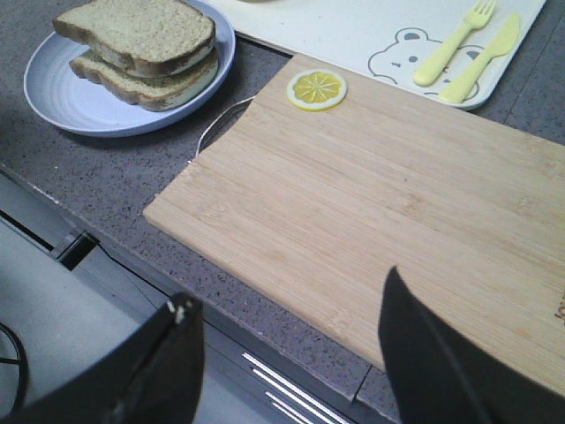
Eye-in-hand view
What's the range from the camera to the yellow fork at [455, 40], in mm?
I'd say 465 mm.
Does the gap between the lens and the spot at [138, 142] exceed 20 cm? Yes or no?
Yes
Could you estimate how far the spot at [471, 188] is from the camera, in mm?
It's about 349 mm away.
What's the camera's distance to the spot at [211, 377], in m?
Depth: 1.095 m.
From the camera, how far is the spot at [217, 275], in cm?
34.2 cm from the camera.
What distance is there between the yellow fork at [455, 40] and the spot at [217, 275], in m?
0.350 m or so.
